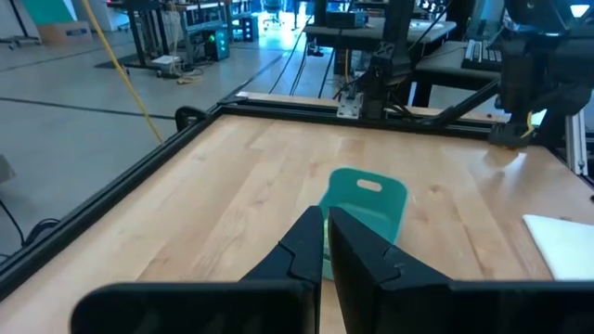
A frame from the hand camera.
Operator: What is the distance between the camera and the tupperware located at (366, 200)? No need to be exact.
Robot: It's roughly 0.42 m from the lens.
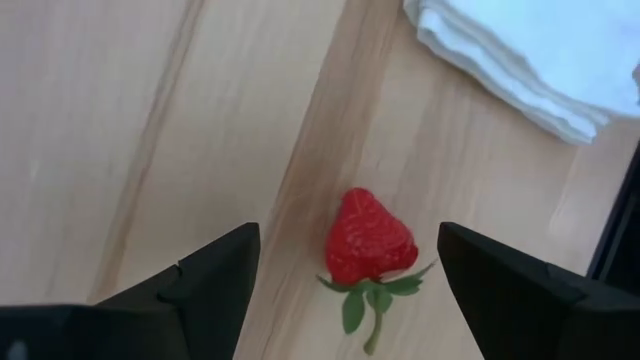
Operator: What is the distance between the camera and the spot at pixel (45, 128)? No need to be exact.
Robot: It's roughly 0.09 m from the lens.
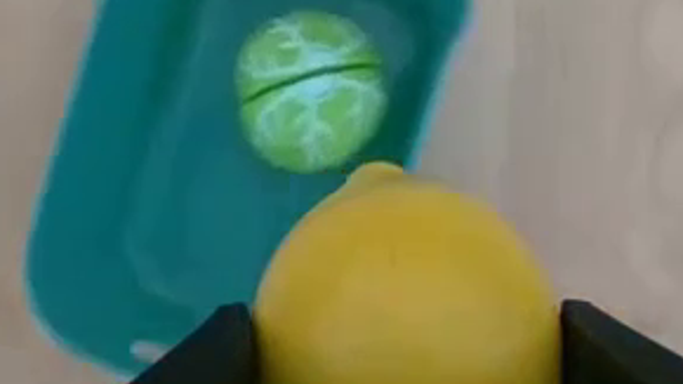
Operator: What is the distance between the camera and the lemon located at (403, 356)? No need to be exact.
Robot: It's roughly 0.09 m from the lens.
